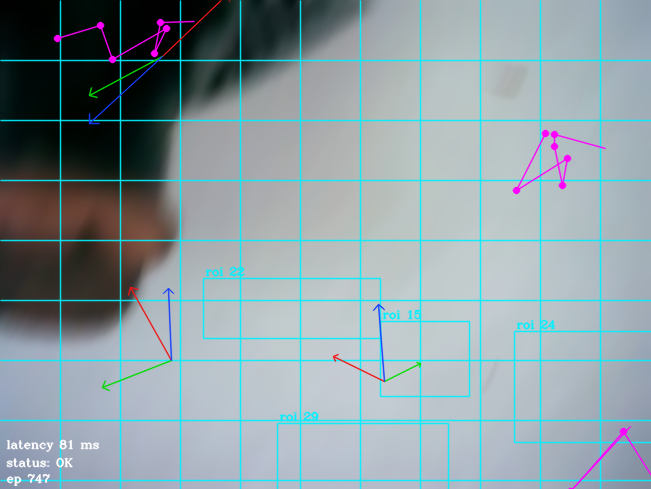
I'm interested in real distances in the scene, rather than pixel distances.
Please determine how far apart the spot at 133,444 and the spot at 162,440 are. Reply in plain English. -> Close to 1.1 cm.
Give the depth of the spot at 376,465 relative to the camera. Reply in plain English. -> About 17.2 cm from the camera.
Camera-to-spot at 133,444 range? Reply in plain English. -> Around 18.1 cm.
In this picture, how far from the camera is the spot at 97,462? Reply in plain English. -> 17.8 cm.
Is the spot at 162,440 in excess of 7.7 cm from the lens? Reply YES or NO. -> YES
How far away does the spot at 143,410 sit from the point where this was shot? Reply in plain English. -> The camera is 18.8 cm from the spot at 143,410.
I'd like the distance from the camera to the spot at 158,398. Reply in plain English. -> About 19.0 cm from the camera.
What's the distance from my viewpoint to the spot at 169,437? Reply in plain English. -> 18.2 cm.
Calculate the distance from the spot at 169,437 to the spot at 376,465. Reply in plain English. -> Straight line: 8.2 cm.
